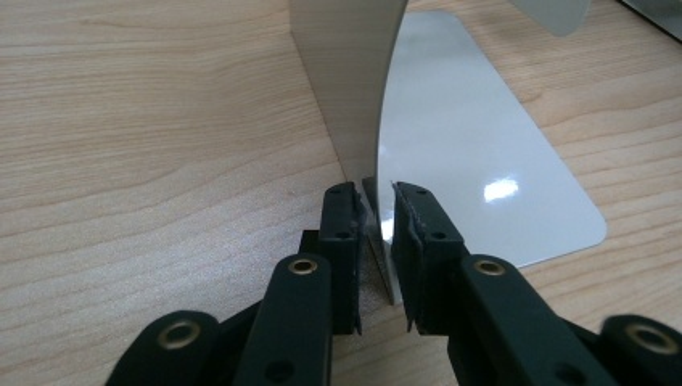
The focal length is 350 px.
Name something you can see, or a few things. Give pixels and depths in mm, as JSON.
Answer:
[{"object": "bookend", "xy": [483, 161], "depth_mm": 135}]

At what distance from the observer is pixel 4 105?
0.130m

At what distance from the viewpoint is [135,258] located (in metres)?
0.105

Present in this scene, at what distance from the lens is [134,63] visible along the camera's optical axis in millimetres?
148

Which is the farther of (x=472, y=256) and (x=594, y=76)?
(x=594, y=76)

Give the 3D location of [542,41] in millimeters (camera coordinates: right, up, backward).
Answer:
(105, 80, -181)

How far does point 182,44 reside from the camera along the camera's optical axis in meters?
0.157

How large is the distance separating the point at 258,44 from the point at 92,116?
2.94 inches

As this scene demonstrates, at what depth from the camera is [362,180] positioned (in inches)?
3.71

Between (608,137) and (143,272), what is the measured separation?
0.184 meters

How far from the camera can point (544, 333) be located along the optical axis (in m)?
0.052

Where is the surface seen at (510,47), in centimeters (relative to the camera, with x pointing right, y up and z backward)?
(8.6, 7.4, -17.6)

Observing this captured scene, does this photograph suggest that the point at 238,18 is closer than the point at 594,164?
No

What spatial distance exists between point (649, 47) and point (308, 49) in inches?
7.24

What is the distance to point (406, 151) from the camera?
134mm

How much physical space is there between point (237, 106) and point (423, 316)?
107 mm

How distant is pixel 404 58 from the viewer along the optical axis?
16.4 cm

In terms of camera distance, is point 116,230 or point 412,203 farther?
point 116,230
